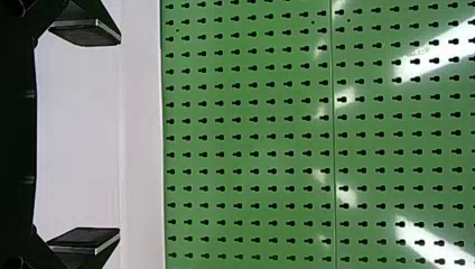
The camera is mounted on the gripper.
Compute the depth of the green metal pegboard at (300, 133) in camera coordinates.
about 70.6 centimeters
